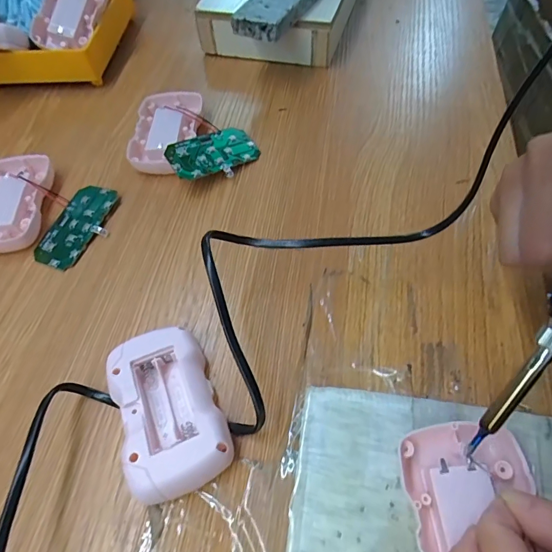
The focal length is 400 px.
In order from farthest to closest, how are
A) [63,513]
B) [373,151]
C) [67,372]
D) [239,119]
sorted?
1. [239,119]
2. [373,151]
3. [67,372]
4. [63,513]

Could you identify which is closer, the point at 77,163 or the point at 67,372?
the point at 67,372

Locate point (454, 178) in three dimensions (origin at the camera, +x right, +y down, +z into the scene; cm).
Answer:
(13.4, -7.4, 30.5)

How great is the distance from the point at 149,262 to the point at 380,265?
6.30 inches

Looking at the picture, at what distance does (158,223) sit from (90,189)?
0.068 meters

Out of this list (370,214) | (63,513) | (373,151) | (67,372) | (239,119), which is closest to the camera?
(63,513)

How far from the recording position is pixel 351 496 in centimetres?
19.5

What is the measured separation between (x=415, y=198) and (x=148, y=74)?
0.995 feet

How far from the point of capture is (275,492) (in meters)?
0.202

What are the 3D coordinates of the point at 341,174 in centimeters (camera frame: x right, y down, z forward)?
(5.1, -8.0, 31.6)

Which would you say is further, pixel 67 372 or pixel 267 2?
pixel 267 2

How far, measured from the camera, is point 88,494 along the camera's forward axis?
20.9cm

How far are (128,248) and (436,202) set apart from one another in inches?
8.90

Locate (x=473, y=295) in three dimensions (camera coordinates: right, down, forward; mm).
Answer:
(123, 12, 253)

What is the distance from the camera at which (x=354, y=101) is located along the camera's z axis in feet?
1.197

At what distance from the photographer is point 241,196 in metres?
0.313

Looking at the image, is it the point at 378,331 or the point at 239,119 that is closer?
the point at 378,331

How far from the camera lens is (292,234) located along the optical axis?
0.289 meters

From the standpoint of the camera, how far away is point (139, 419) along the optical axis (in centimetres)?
20.7

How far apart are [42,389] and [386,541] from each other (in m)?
0.204

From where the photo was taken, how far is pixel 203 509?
201mm

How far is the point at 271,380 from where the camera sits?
23.3cm

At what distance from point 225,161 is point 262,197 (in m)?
0.044
